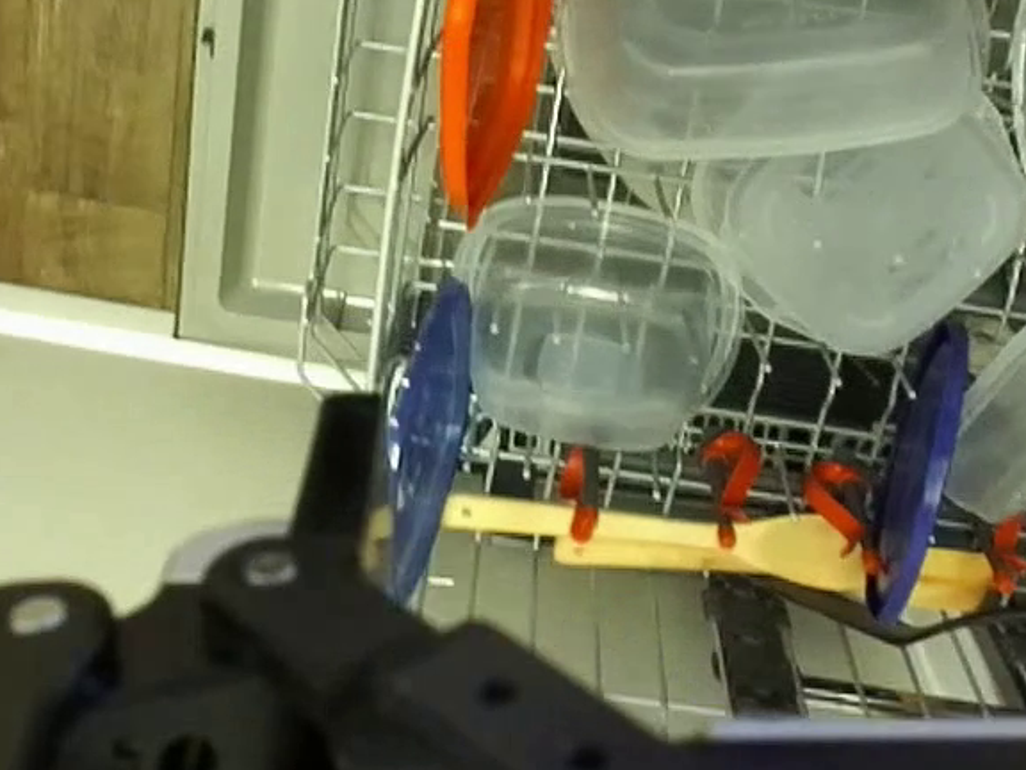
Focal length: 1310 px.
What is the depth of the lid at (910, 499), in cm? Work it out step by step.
True span: about 17.4 cm
Edge pixels: (880, 621), (954, 324)
Apparent span = sqrt((954 - 880)^2 + (621 - 324)^2) = 306 px
Distance = focal length * true span / apparent span = 1310 * 17.4 / 306 = 74.5 cm
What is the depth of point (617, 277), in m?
0.739
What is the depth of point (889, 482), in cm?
82.0
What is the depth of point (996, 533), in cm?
79.6
